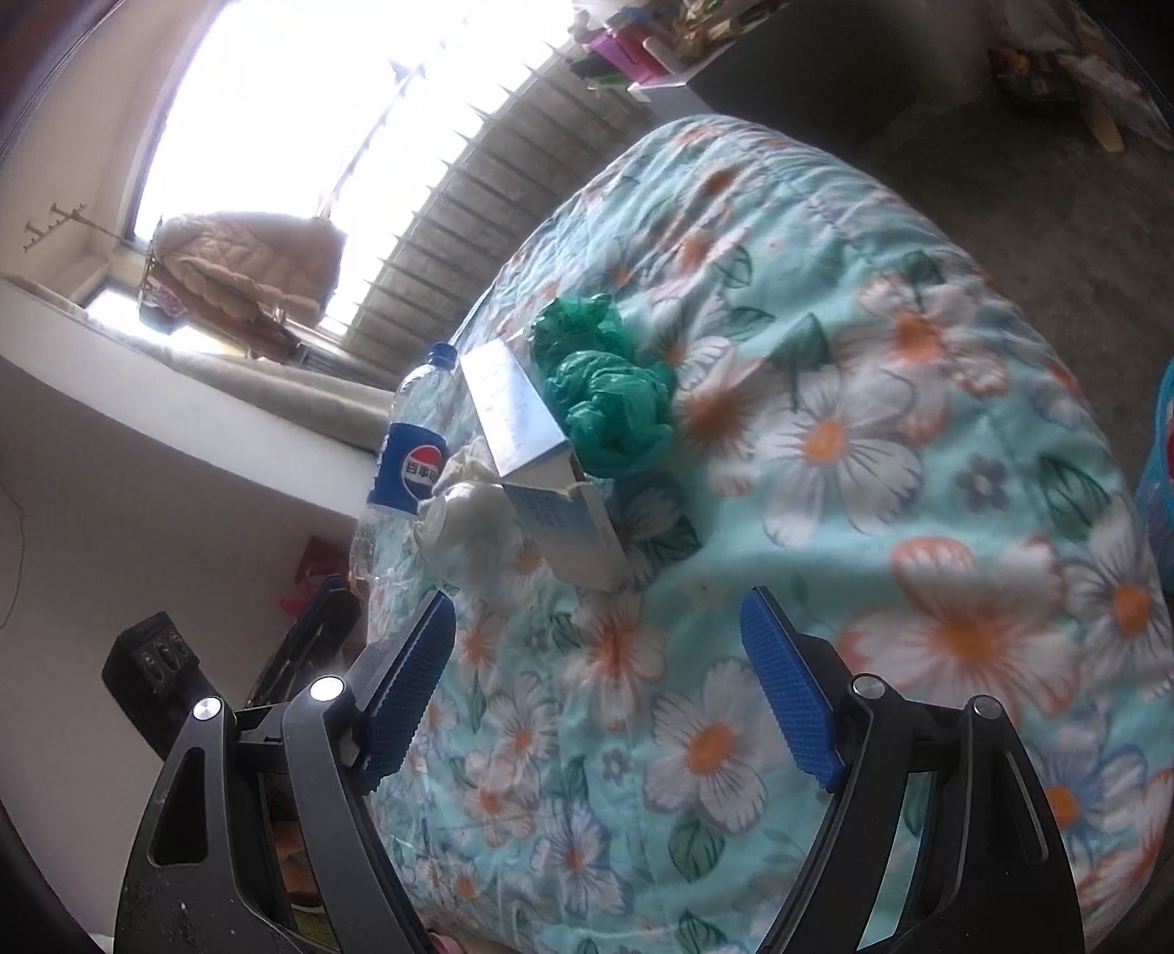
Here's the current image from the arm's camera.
width (the carton) (inches) ... 1.2
the bottle camera depth (inches) ... 14.9
the green bag depth from viewpoint (inches) ... 7.3
